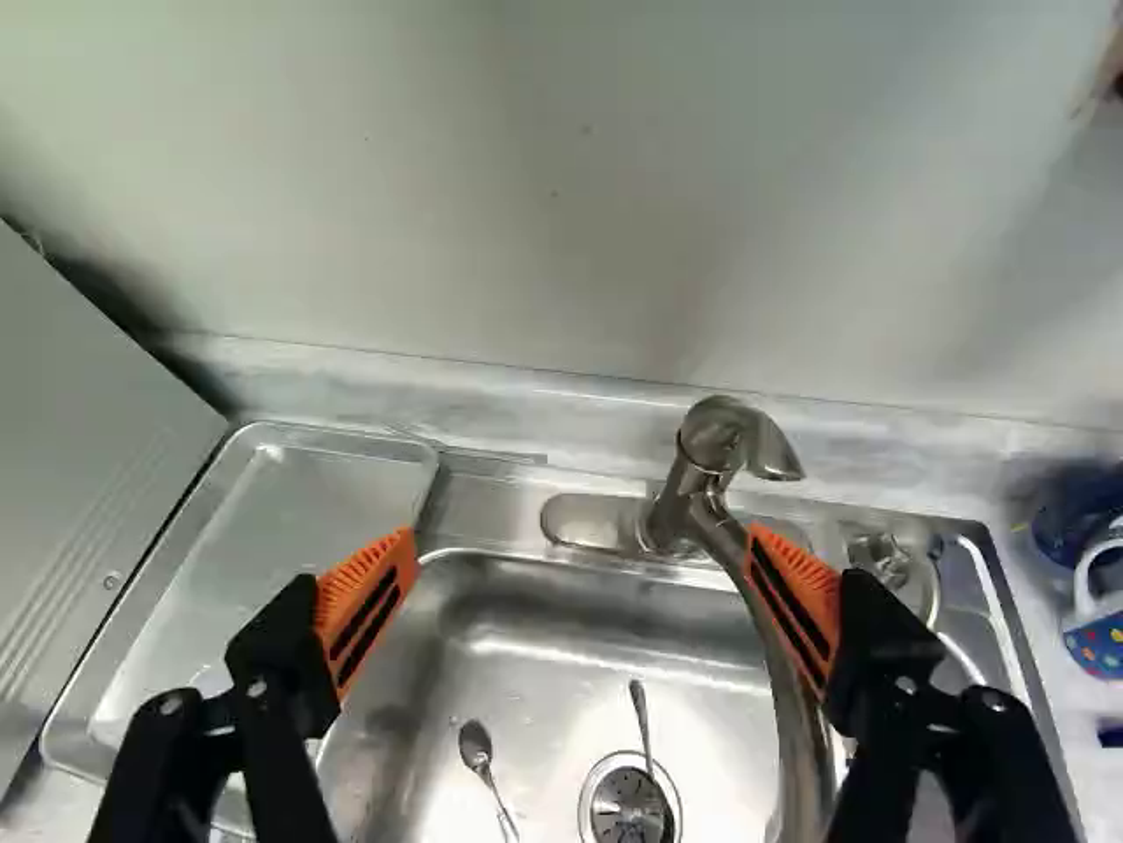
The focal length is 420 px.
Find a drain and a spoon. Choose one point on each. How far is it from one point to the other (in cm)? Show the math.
Drain: pixel (622, 806), depth ~ 47.2 cm
Spoon: pixel (478, 754), depth ~ 48.8 cm
Difference across the image ~ 17.4 cm
Depth difference = 48.8 - 47.2 = 1.6 cm
Straight-line distance = sqrt(difference across the image**2 + depth difference**2) = sqrt(17.4**2 + 1.6**2) = 17.5 cm
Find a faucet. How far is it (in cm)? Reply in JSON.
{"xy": [727, 438], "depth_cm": 25.5}
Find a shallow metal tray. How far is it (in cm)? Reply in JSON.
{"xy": [290, 499], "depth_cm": 43.7}
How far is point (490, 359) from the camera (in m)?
0.401
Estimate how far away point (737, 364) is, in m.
0.363
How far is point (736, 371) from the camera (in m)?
0.371
